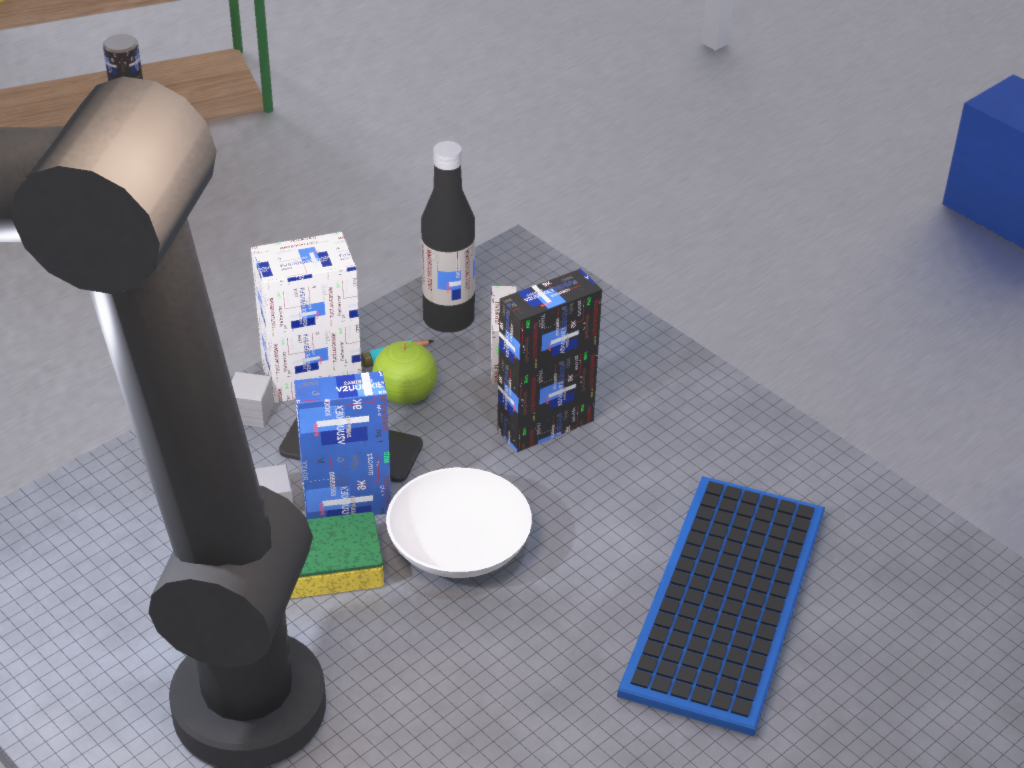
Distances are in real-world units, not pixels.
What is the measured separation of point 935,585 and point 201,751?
72.8 centimetres

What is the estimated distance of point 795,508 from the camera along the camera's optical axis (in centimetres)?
180.5

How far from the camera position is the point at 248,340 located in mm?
3226

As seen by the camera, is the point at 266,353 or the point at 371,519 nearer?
the point at 371,519

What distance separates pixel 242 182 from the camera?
360.0 cm

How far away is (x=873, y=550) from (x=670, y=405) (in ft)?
0.94

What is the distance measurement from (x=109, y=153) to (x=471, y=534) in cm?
70.9

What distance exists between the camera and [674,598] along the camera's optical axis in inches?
67.24

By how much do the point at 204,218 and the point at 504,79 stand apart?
79.8cm

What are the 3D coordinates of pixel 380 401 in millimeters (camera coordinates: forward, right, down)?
(1706, -127, 17)

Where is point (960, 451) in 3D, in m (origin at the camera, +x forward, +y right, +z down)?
(3.038, 0.770, 0.116)

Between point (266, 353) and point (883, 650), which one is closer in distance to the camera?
point (883, 650)

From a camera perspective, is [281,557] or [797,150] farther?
[797,150]

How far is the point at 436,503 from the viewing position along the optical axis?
1.80 metres

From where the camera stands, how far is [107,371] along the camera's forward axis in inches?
124.20

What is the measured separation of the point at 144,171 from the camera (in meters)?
1.20

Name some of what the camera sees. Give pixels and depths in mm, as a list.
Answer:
- block [253, 397]: 1878 mm
- sponge [341, 556]: 1715 mm

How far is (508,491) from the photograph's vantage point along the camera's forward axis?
1793 mm
